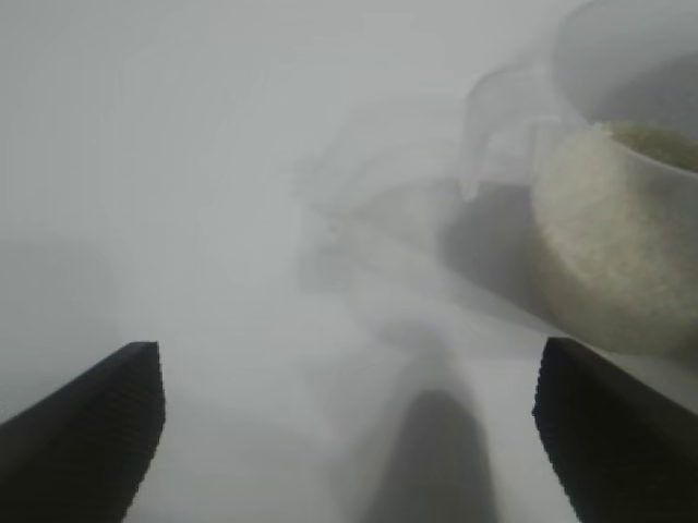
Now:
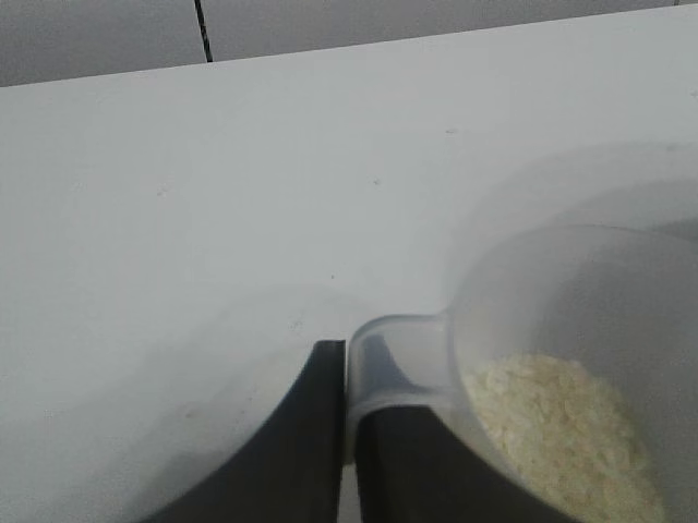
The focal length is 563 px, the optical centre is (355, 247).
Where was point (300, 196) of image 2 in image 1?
[383, 18]
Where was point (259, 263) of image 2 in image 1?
[342, 70]
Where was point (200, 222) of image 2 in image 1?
[294, 39]
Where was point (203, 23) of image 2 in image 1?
out of view
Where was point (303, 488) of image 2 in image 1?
on the gripper
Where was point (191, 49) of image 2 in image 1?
out of view
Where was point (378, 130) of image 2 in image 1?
out of view
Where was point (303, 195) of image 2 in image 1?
[386, 17]
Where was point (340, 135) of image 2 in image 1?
out of view
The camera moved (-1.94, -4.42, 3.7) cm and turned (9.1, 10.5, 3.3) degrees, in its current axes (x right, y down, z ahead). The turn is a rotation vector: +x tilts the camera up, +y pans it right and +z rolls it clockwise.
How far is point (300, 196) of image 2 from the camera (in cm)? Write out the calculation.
Match in image 1: (383, 18)
Lens distortion: small
Corrected for the turn = (383, 18) rotated by (-9.1, -10.5, -3.3) degrees = (270, 117)
Disparity in y = 117 - 196 = -79 px
Pixels from centre = 117 - 247 = -130 px
Depth = (focal length * move down - pixels from centre * move ahead) / disparity = (563 * (-4.42) - (-130) * 3.7) / (-79) = (-2488.46 - (-481)) / (-79) = -2007.46 / (-79) = 25.4 cm
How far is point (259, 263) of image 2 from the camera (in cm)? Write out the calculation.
Match in image 1: (342, 70)
Lens distortion: small
Corrected for the turn = (342, 70) rotated by (-9.1, -10.5, -3.3) degrees = (232, 166)
Disparity in y = 166 - 263 = -97 px
Pixels from centre = 166 - 247 = -81 px
Depth = (focal length * move down - pixels from centre * move ahead) / disparity = (563 * (-4.42) - (-81) * 3.7) / (-97) = (-2488.46 - (-299.7)) / (-97) = -2188.76 / (-97) = 22.6 cm
